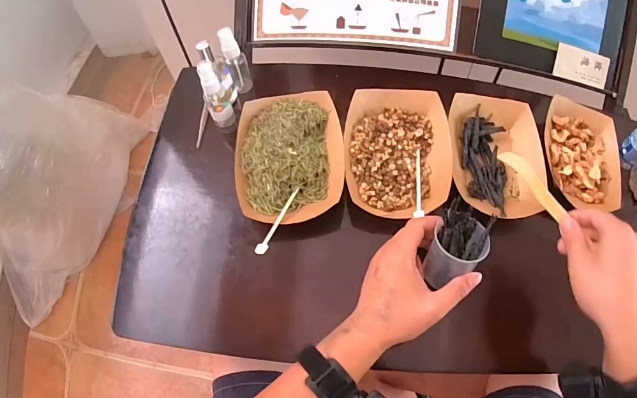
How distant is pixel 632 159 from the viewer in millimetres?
416

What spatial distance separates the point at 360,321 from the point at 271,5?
1.497ft

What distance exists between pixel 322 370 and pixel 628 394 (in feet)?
0.890

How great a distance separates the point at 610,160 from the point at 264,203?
456mm

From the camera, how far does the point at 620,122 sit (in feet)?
1.626

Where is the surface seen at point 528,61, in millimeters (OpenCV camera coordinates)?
(303, -220, 504)

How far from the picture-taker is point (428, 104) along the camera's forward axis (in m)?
0.471

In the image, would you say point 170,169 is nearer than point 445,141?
No

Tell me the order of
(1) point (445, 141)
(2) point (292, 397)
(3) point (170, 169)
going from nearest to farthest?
1. (2) point (292, 397)
2. (1) point (445, 141)
3. (3) point (170, 169)

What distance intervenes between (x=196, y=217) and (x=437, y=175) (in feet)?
0.931

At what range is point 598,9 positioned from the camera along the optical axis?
438mm

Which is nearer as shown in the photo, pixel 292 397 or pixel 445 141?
pixel 292 397

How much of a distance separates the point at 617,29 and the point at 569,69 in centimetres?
12.0

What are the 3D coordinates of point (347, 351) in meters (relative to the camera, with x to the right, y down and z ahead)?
(0.024, 0.135, 0.328)

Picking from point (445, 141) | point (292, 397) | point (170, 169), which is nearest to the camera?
point (292, 397)

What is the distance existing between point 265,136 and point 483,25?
0.352 metres

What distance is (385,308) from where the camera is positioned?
0.338m

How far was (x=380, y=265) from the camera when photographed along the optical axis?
35.5 cm

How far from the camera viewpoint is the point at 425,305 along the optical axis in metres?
0.332

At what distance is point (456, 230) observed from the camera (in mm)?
346

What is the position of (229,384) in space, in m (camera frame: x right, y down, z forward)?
(-0.124, 0.238, 0.465)

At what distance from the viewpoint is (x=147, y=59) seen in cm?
136.8
